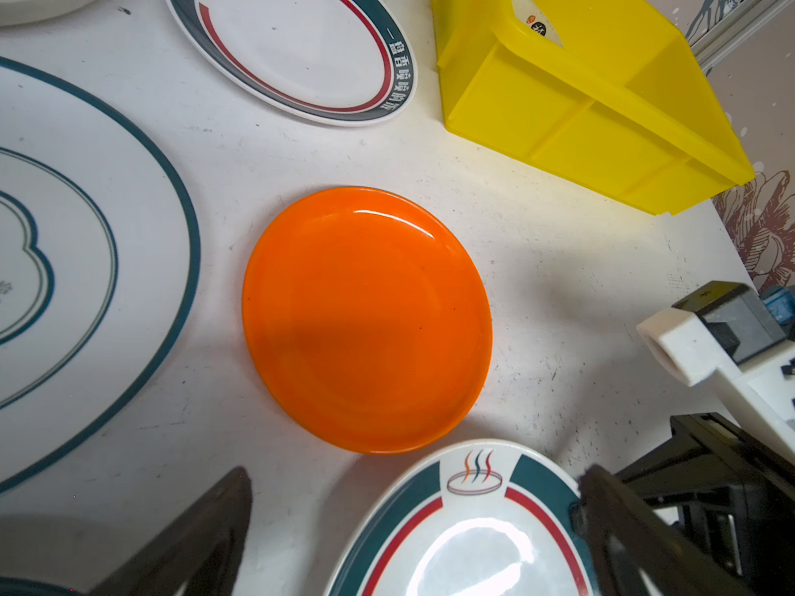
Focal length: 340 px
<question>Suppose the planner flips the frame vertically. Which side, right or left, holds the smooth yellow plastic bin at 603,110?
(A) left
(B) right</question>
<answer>(B)</answer>
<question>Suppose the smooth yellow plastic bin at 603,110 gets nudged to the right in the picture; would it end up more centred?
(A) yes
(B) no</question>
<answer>(B)</answer>
